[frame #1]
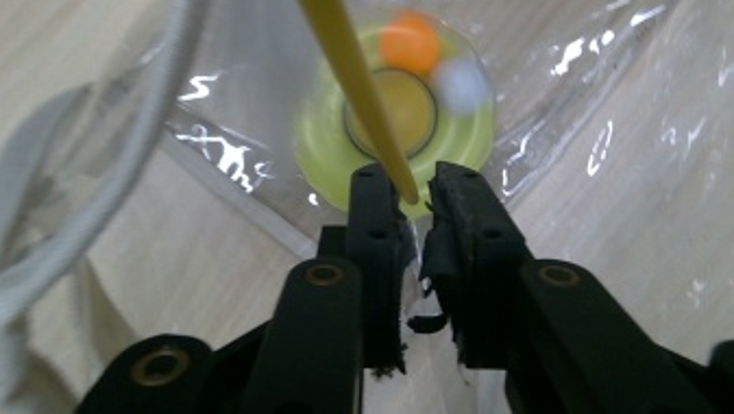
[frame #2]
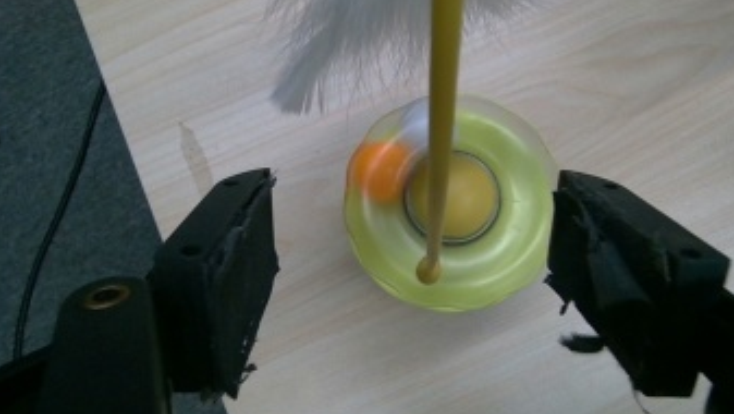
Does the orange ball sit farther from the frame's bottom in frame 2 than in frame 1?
no
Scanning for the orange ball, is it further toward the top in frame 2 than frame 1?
no
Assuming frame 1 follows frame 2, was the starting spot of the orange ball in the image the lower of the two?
yes
